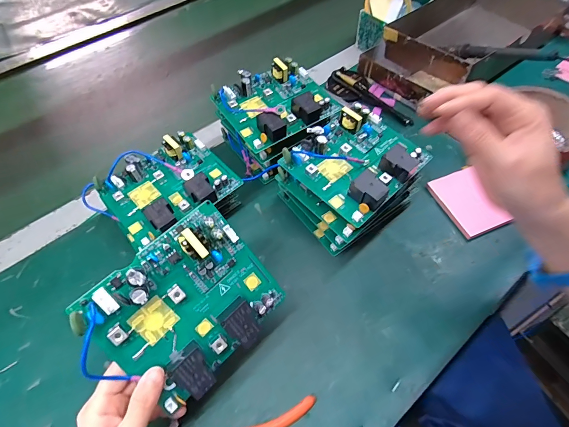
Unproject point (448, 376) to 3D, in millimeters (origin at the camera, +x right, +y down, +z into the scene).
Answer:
(243, 242, 487)

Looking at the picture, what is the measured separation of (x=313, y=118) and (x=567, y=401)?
36.32 inches

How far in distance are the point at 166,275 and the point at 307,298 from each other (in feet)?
0.50

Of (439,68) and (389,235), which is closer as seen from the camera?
(389,235)

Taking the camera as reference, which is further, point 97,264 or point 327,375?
point 97,264

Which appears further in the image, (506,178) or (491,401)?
(491,401)

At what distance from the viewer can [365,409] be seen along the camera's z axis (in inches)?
11.61

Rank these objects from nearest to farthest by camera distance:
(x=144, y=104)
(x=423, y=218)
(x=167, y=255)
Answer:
(x=167, y=255), (x=423, y=218), (x=144, y=104)

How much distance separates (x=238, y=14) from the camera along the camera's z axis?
0.68 m

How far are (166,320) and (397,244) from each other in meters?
0.26

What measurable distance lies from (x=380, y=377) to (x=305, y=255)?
0.470 ft

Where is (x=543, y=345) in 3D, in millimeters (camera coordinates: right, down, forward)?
(614, 313, 773)

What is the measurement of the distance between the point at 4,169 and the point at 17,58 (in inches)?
12.48

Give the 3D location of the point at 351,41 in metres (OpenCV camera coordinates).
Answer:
(0.125, -0.319, 0.595)

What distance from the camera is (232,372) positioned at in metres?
0.32

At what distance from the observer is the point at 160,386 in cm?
24.7

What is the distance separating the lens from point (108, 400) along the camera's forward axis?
23.7 cm

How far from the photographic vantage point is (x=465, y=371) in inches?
18.70

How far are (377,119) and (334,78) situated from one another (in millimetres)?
192

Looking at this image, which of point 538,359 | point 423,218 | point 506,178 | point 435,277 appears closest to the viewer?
point 506,178

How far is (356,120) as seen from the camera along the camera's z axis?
1.171 feet

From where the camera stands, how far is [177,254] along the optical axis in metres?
0.27

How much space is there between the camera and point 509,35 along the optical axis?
49.5cm
